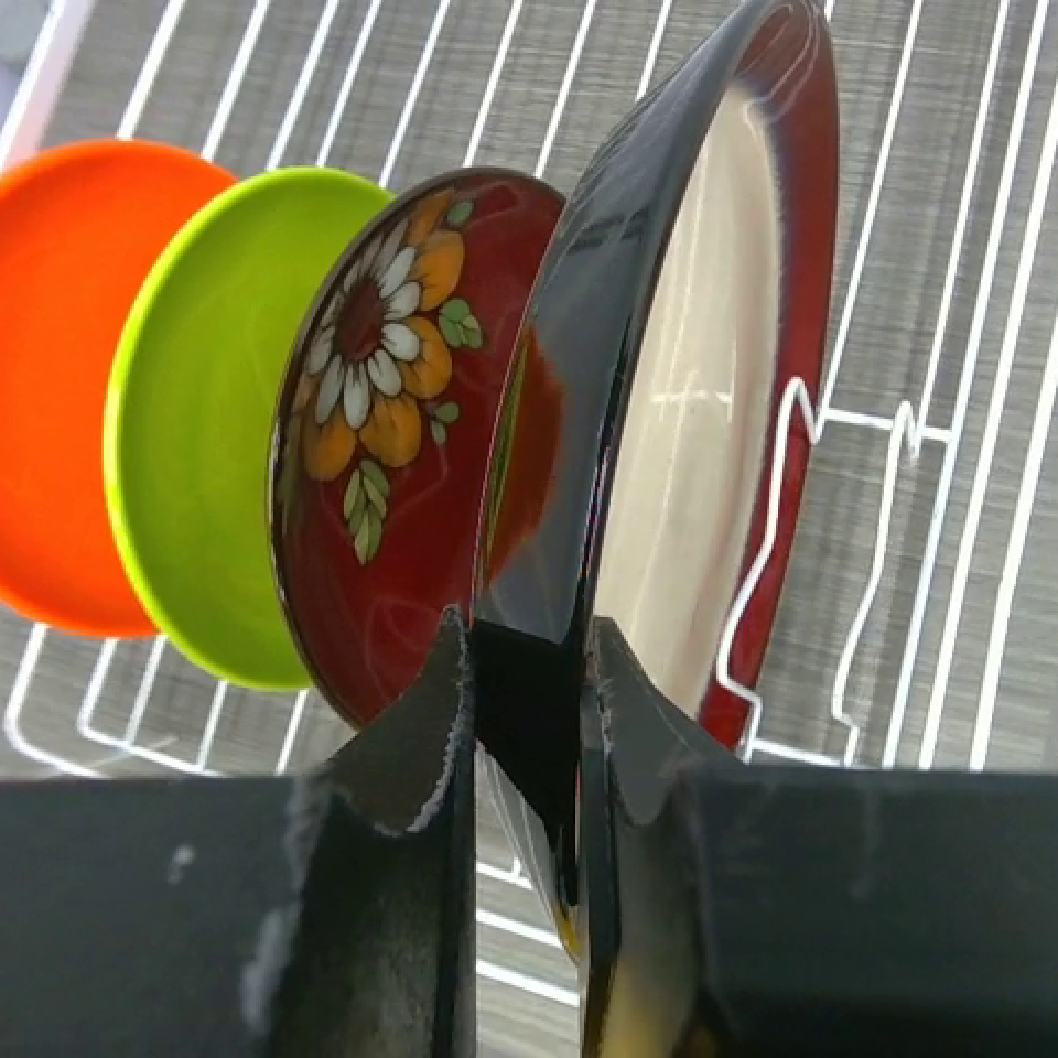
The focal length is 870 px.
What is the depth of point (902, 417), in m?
0.302
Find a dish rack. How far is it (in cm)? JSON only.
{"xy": [389, 89], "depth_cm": 36.4}
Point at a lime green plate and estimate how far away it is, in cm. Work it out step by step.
Position in the image: (228, 296)
Opposite edges: (188, 656), (269, 172)
Size in pixels = sqrt((269 - 188)^2 + (656 - 172)^2) = 491 px
Real size ≈ 12.3 cm
Distance from the camera = focal length * real size / size in pixels = 870 * 12.3 / 491 = 21.8 cm
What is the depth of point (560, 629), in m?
0.114
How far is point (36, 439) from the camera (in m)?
0.237
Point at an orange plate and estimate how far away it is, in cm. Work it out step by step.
Position in the image: (25, 287)
Opposite edges: (5, 602), (87, 142)
Size in pixels = sqrt((87 - 5)^2 + (602 - 142)^2) = 467 px
Real size ≈ 12.7 cm
Distance from the camera = focal length * real size / size in pixels = 870 * 12.7 / 467 = 23.7 cm
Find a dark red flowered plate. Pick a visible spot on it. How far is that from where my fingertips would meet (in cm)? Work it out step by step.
Where the fingertips would meet: pixel (540, 640), depth ≈ 14.9 cm
Dark red flowered plate: pixel (404, 351), depth ≈ 21.4 cm
Forward = object depth - fingertip depth = 21.4 - 14.9 = 6.5 cm
Right of the fingertips ≈ -3.5 cm
Down from the fingertips ≈ -6.3 cm
Straight-line distance = sqrt(forward^2 + right^2 + down^2) = sqrt(6.5^2 + (-3.5)^2 + (-6.3)^2) = 9.7 cm
